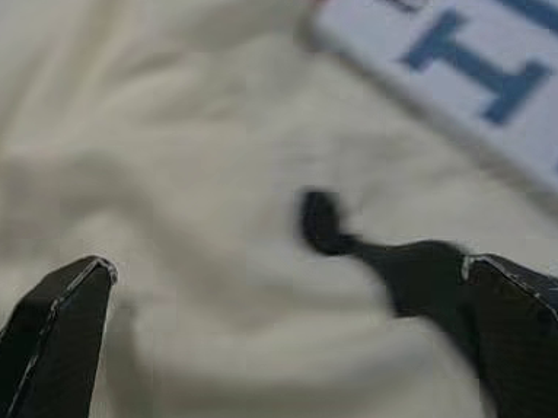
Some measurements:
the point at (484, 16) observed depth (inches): 7.8
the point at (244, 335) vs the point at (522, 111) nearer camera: point at (244, 335)
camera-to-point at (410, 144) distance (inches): 7.4
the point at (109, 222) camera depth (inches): 5.8
